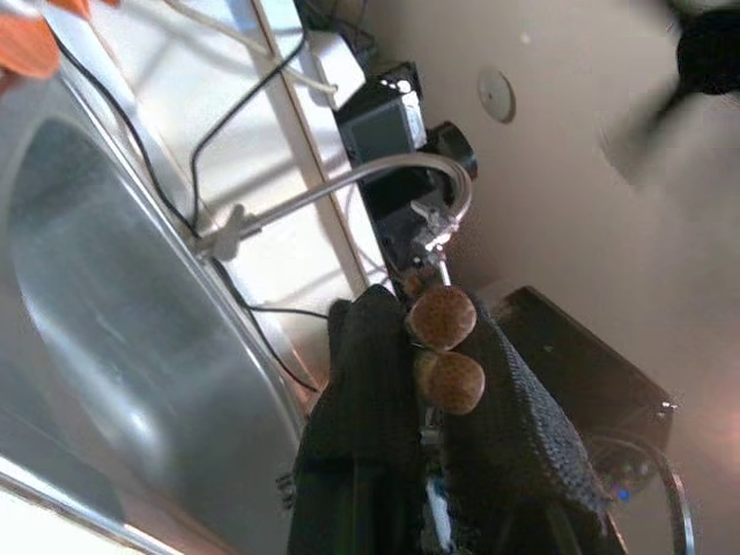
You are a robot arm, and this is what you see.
Tell me the distance from the viewpoint to the spot at pixel 72,221. Give it in millimetres. Use a full sentence.
Answer: Looking through the camera, the spot at pixel 72,221 is about 434mm away.
Which is at a greater distance from the camera, the spot at pixel 311,334 or the spot at pixel 223,426? Use a full sentence.
Answer: For the spot at pixel 311,334 versus the spot at pixel 223,426, the deeper object is the spot at pixel 311,334.
Going by depth from the camera, is the spot at pixel 31,83 the nearer one relative to the spot at pixel 178,513? Answer yes or no.
Answer: no
The spot at pixel 449,360 is how far from the camera in millimetres? Use a full sentence.
Answer: The z-distance from the camera to the spot at pixel 449,360 is 70mm.
